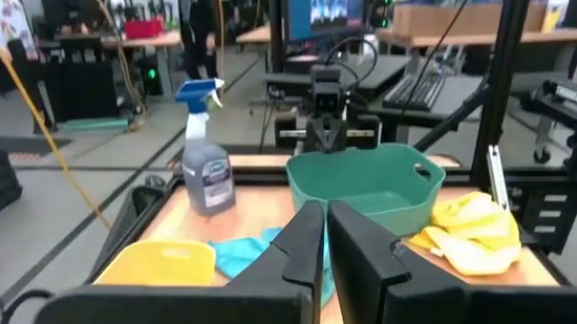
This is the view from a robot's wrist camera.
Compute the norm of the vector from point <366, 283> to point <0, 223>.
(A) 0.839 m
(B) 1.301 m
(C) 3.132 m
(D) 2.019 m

C

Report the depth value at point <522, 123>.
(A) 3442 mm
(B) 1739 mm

A

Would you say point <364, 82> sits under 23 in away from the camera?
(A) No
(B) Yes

A

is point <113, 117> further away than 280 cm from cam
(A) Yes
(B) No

A

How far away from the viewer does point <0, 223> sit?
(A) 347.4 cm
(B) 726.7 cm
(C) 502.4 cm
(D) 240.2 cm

D

